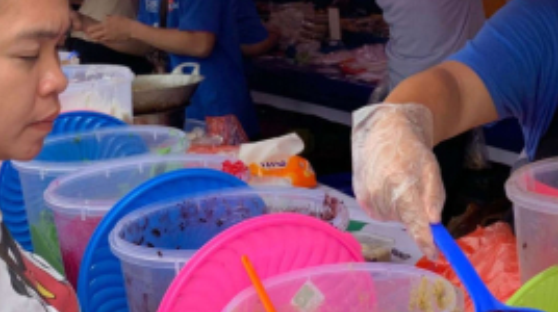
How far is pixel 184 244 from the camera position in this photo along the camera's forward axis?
2131 mm

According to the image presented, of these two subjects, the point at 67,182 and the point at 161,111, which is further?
the point at 161,111

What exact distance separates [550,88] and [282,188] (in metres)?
0.71

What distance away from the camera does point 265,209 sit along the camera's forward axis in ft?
7.20

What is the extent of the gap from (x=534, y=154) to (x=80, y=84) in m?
1.79

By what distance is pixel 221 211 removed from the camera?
2196mm

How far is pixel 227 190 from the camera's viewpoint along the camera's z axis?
87.8 inches

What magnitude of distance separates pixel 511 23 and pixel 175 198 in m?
0.91

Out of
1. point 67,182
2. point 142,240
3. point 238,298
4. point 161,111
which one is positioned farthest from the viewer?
point 161,111

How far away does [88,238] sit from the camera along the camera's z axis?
2308 millimetres

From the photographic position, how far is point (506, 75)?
2222 millimetres

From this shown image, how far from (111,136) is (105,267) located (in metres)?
0.99

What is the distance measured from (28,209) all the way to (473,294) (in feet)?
5.81

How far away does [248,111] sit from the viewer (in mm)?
5311

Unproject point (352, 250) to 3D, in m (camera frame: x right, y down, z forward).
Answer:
(0.15, 0.19, 1.87)

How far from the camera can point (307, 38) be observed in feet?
24.8

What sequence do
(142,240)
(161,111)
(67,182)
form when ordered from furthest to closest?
1. (161,111)
2. (67,182)
3. (142,240)

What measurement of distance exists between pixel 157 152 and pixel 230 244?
3.91 feet

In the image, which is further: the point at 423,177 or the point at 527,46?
the point at 527,46

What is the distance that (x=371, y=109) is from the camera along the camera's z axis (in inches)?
78.3

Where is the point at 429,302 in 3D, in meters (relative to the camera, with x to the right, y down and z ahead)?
(0.27, 0.26, 1.64)

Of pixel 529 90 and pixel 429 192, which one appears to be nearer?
pixel 429 192

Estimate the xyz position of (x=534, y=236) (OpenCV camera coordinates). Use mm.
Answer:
(490, 155, 1762)
